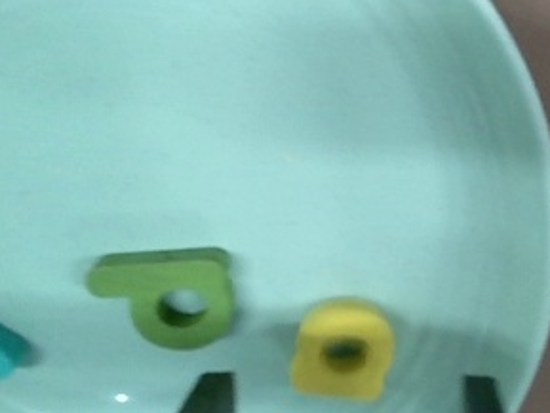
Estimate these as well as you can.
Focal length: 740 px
Query: what's the real distance the spot at pixel (82, 400) to the green plate at (170, 33)
I need it in meters.
Result: 0.098 m
Query: How distant is the spot at pixel (223, 147) from the spot at pixel (423, 373)? I need it in meters.
Result: 0.074 m
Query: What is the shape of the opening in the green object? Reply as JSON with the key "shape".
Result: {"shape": "round"}
Query: What's the camera's distance to the spot at pixel (195, 111)? I need it in meters.
Result: 0.171 m
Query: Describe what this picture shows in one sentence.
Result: A green piece and a yellow piece, each with a hole through it, lie on a pale blue-green round surface, with part of a teal object at the left edge and dark gripper tips at the bottom.
Query: Length of the straight line joining the spot at pixel (195, 111) and the spot at pixel (535, 98)? I need it in meters.
Result: 0.076 m
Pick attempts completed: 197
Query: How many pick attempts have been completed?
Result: 197 pick attempts have been completed.
